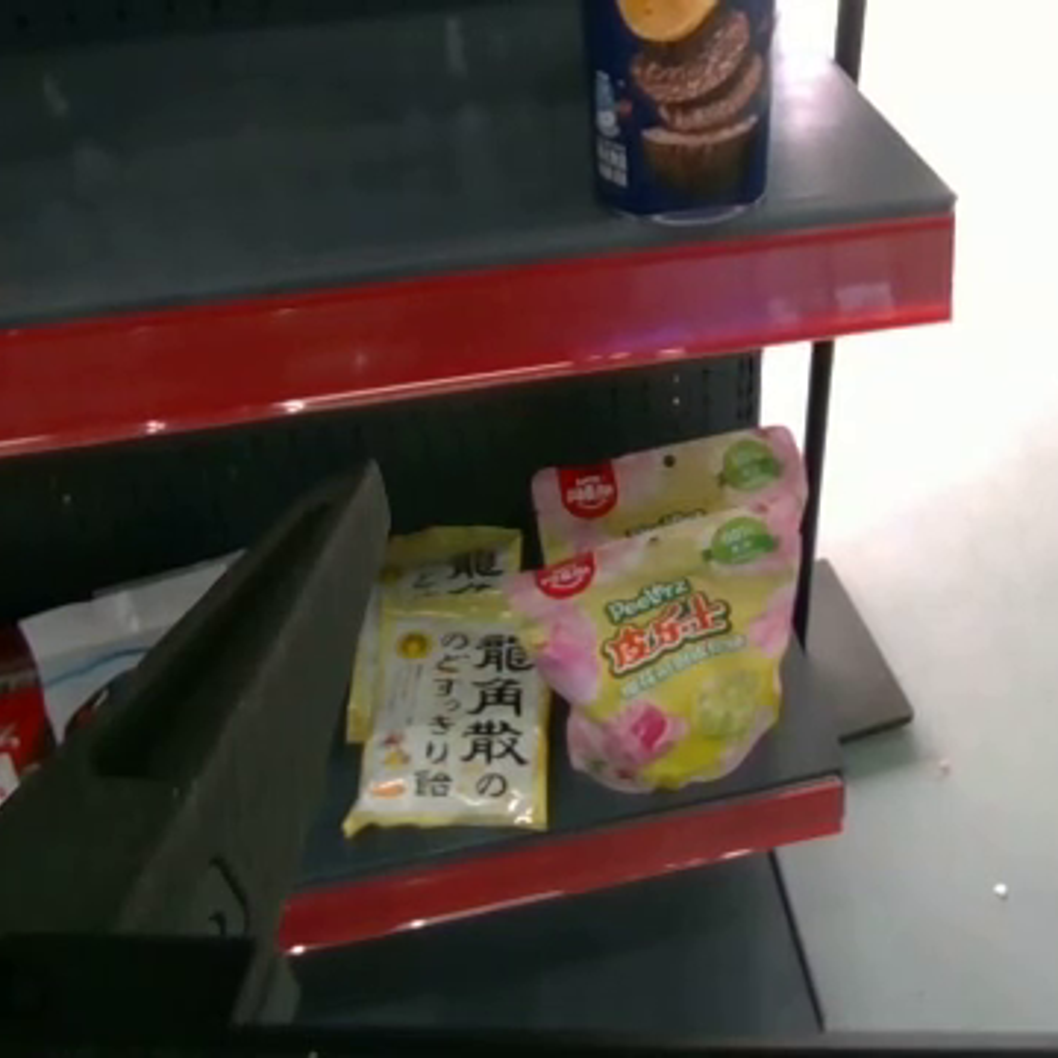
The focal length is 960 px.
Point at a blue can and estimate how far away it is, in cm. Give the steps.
Location: (680, 107)
Edges: (592, 110), (768, 110)
Size in the image = 768 - 592 = 176 px
Actual size ≈ 6.3 cm
Depth = focal length × actual size / size in the image = 960 × 6.3 / 176 = 34.4 cm
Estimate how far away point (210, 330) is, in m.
0.327
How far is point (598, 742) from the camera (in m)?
0.647
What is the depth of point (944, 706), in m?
1.395
